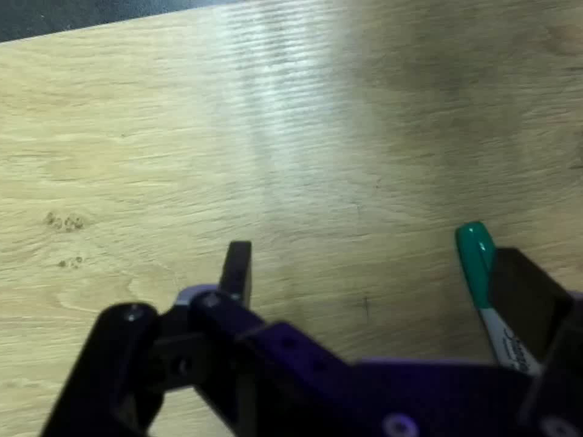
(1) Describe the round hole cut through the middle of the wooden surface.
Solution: There is no round hole in the middle of the wooden surface; it is solid there, with a shiny reflection near the top.
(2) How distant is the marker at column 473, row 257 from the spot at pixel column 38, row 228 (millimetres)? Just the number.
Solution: 279
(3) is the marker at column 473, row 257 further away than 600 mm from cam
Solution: No.
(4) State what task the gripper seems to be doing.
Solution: It seems to be reaching for or handling a marker on the table, though it isn't clear whether it is picking it up or putting it down.
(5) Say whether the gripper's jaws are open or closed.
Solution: The gripper's jaws are open, with a wide gap between them.
